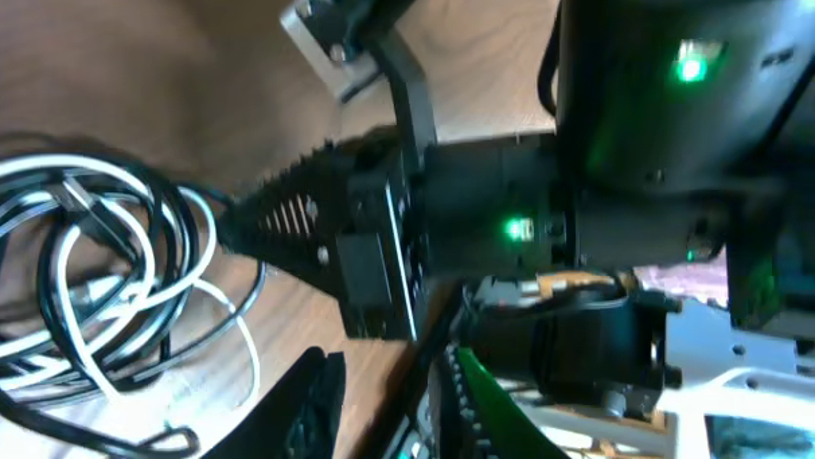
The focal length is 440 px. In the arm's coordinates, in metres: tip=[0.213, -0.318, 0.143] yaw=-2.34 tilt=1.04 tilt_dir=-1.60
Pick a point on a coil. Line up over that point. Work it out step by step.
Coil: pixel (90, 271)
Spot straight below the gripper: (126, 330)
Gap right in the picture: about -0.012 m
Gap up in the picture: about 0.024 m
Picture right, in the arm's axes = (cos(yaw), sin(yaw)) = (cos(-2.34), sin(-2.34)) = (-0.696, -0.718)
Picture up, in the arm's axes = (-sin(yaw), cos(yaw)) = (0.718, -0.696)
Move = gap right * picture right + gap up * picture up = -0.012 * (-0.696, -0.718) + 0.024 * (0.718, -0.696) = (0.026, -0.008) m
Target = tip + move = (0.213, -0.318) + (0.026, -0.008) = (0.239, -0.326) m
Length of the move = sqrt(0.026^2 + (-0.008)^2) = 0.027 m
Lined up before moving (within 0.02 m)? 0.027 >= 0.02, so no
